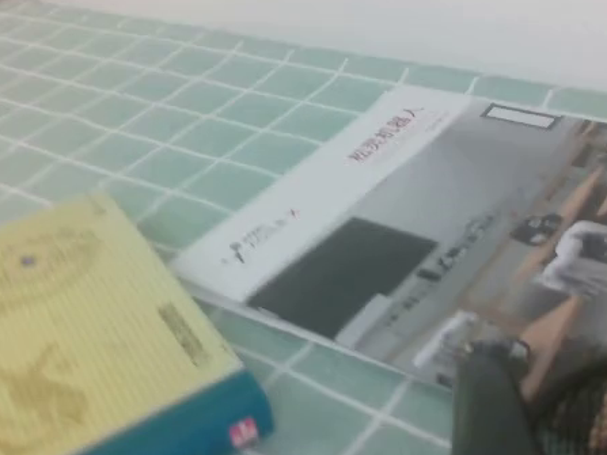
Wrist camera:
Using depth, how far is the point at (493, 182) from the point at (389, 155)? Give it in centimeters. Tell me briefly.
About 7.4 centimetres apart.
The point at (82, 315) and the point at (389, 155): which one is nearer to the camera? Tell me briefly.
Looks like the point at (82, 315).
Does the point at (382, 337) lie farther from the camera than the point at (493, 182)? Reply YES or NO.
NO
